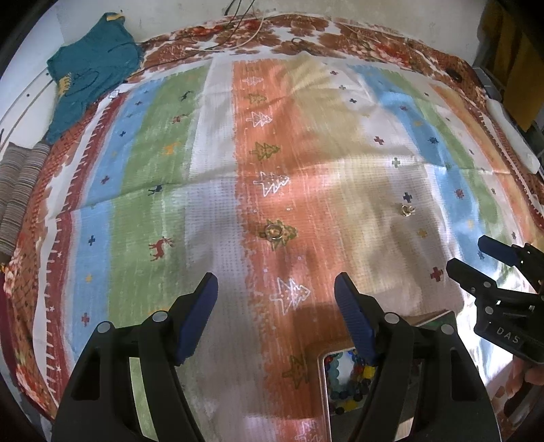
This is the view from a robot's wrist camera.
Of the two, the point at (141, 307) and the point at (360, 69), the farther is the point at (360, 69).
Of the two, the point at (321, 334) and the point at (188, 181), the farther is the point at (188, 181).
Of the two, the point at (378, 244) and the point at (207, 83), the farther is the point at (207, 83).
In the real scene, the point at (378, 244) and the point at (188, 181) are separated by 253 millimetres, point to point.
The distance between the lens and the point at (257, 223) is 235 millimetres.
